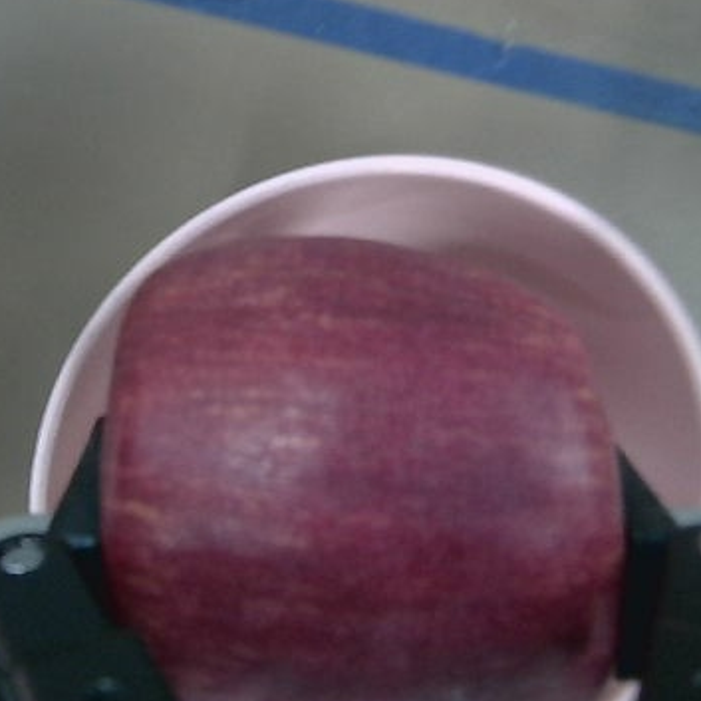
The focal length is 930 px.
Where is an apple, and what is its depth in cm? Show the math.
Pixel: (364, 501)
Edges: (102, 477), (616, 477)
Span in the image = 616 - 102 = 514 px
Actual span ≈ 6.6 cm
Depth = focal length * actual span / span in the image = 930 * 6.6 / 514 = 11.9 cm
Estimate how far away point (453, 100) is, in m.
0.208
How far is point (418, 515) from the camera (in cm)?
11.2
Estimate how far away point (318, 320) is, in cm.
12.4
